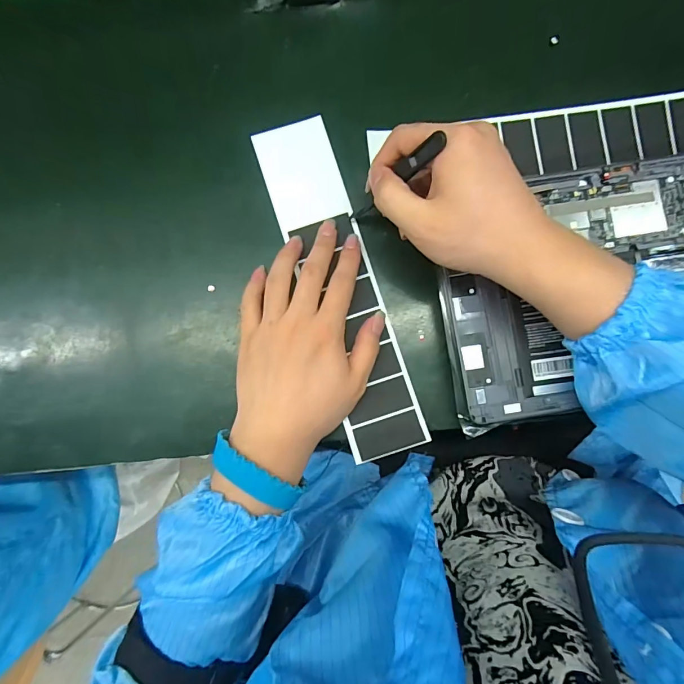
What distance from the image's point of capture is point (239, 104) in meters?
0.332

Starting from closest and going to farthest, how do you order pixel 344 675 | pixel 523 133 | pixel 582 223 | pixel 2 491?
pixel 344 675, pixel 582 223, pixel 523 133, pixel 2 491

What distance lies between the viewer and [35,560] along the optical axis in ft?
1.756

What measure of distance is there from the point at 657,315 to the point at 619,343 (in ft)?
0.073

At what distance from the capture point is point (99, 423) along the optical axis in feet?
1.041

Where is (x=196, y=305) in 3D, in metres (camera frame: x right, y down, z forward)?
(-0.114, -0.029, 0.321)

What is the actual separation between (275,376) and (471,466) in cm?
21.2

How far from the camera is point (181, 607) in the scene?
256mm

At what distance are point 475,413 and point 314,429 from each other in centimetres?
11.1

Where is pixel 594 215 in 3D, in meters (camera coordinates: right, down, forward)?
(0.184, -0.092, 0.299)

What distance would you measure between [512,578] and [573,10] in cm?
43.6

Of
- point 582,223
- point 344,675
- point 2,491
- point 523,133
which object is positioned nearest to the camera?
point 344,675

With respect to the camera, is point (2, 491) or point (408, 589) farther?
point (2, 491)

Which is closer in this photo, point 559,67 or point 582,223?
point 582,223

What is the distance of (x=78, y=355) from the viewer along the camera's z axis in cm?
31.9

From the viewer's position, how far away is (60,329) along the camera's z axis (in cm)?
32.0

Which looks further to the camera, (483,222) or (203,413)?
(203,413)

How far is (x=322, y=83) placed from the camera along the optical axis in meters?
0.337

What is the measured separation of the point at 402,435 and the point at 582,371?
0.128m

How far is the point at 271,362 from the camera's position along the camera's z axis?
27.6 centimetres

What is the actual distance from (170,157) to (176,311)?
0.420 ft

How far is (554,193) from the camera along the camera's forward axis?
0.984 ft

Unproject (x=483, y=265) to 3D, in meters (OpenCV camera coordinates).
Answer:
(0.082, -0.044, 0.239)
